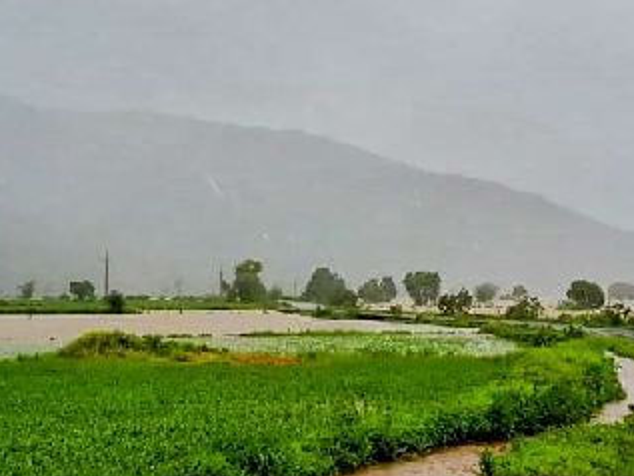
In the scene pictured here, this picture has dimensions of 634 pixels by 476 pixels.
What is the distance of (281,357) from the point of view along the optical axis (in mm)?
53034

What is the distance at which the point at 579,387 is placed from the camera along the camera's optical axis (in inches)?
1362

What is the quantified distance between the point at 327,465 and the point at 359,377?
1786 cm

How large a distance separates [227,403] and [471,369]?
16086 millimetres

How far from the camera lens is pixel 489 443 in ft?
91.6

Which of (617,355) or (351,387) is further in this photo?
(617,355)

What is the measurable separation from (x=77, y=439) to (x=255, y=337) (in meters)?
51.0

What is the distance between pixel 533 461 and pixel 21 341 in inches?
2256

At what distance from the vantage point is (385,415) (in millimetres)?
27073

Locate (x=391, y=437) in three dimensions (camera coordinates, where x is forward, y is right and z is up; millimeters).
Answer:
(25432, 1738, -4593)

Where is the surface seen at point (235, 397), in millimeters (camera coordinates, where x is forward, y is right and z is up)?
(32956, -2368, -4705)

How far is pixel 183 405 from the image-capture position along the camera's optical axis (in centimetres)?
3089

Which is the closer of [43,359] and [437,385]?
[437,385]

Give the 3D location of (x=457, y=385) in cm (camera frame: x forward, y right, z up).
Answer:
(3748, 482, -504)

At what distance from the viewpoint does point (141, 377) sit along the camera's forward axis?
4135 cm

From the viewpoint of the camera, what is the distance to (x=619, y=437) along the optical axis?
2363 cm

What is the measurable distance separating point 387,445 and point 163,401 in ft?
29.8

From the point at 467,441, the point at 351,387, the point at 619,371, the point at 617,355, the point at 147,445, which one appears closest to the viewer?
the point at 147,445

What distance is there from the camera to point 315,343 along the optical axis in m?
66.9

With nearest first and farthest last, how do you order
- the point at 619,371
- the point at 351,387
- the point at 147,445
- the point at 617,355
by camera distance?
1. the point at 147,445
2. the point at 351,387
3. the point at 619,371
4. the point at 617,355

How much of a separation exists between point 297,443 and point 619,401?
55.6ft

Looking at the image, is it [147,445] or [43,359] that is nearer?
[147,445]

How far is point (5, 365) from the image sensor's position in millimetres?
47967
